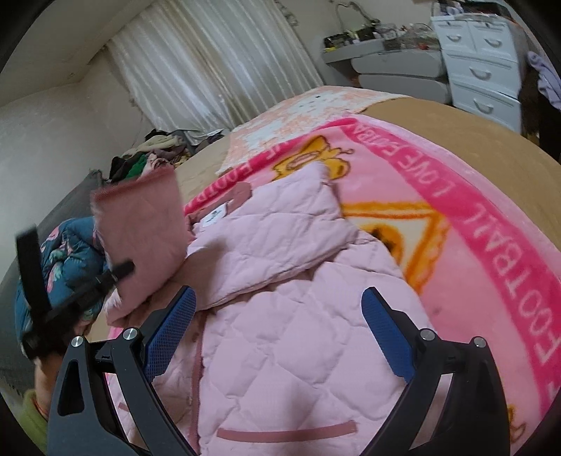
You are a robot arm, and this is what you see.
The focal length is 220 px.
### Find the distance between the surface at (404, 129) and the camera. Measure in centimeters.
40.1 centimeters.

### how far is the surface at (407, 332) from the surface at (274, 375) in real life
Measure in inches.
6.3 inches.

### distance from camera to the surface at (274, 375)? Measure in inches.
7.0 inches.

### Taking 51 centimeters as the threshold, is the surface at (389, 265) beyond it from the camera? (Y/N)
N.

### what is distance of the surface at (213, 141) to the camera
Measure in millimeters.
2192 millimeters.

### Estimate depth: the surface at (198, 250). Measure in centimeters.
34.4 centimeters.

